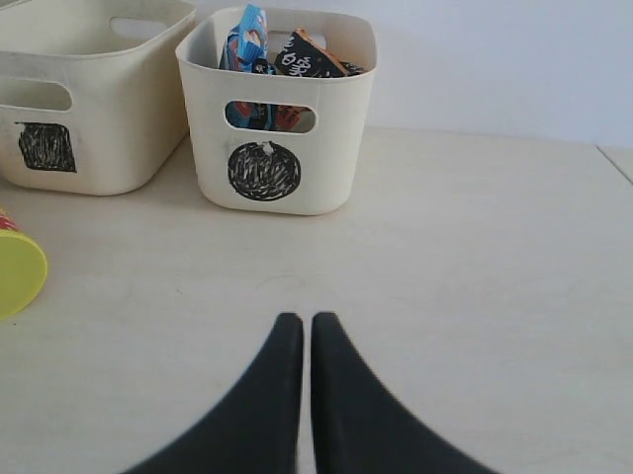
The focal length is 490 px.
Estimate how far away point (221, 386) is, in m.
0.32
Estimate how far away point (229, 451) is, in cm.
6.3
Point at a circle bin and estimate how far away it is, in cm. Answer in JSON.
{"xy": [317, 158], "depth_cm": 43.3}
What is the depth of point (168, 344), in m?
0.34
